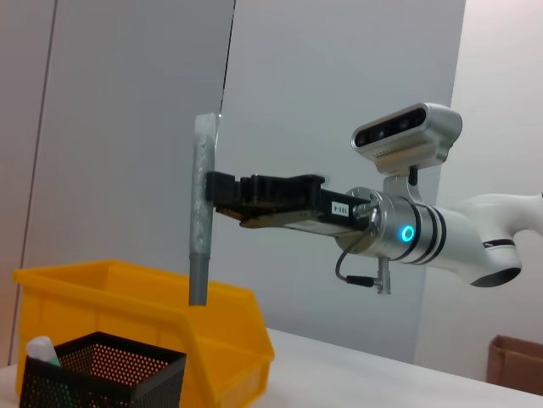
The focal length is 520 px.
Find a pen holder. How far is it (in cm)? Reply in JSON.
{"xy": [108, 371], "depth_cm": 36.0}
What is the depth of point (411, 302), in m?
0.889
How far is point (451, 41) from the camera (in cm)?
89.4
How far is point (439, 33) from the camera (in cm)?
89.7
